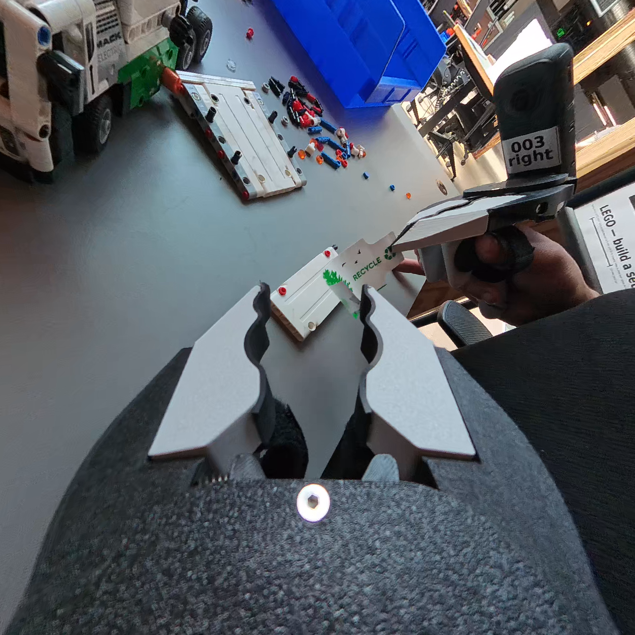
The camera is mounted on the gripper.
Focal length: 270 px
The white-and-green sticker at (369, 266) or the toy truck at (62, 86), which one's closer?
The toy truck.
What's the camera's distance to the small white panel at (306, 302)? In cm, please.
19.7cm.
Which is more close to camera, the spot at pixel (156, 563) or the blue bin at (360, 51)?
The spot at pixel (156, 563).
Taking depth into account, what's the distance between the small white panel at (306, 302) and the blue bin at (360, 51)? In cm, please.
33.1cm.
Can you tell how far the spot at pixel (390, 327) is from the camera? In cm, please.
10.3cm.
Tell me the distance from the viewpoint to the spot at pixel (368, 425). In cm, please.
7.2cm.
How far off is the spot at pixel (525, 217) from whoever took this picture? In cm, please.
17.9cm.
